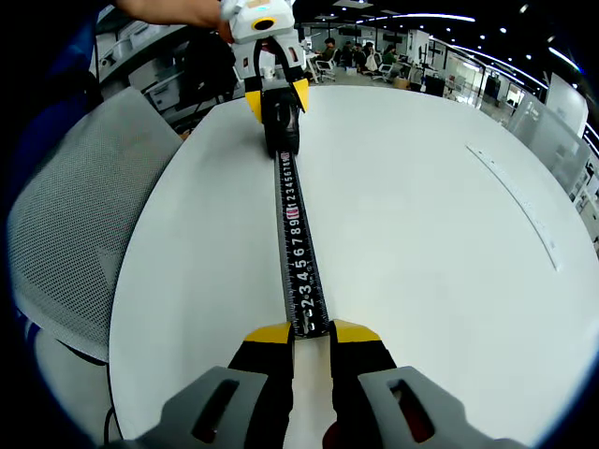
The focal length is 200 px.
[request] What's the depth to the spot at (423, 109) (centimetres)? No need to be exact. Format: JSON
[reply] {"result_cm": 40}
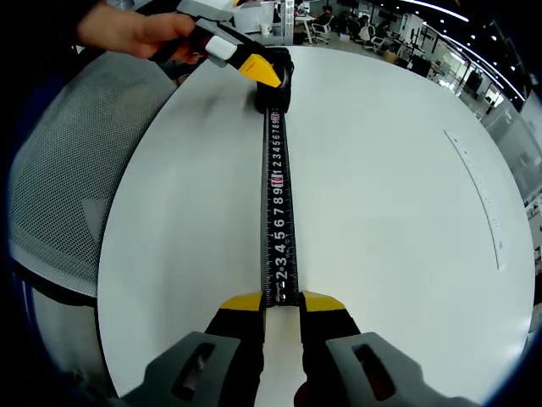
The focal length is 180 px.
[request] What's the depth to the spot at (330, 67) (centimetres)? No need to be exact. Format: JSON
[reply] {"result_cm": 32}
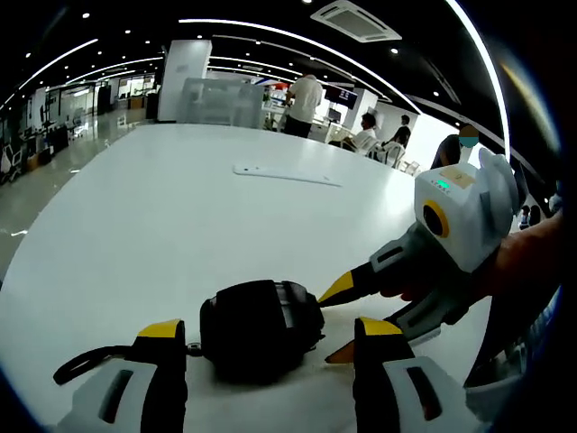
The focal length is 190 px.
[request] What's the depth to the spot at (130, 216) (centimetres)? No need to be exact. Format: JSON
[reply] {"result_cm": 23}
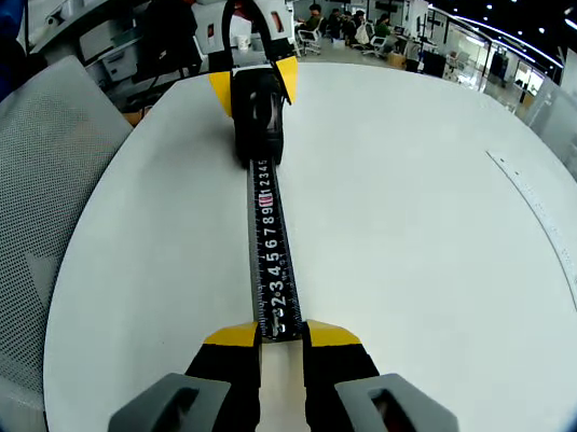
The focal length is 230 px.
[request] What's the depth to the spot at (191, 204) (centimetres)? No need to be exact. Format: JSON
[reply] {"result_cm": 19}
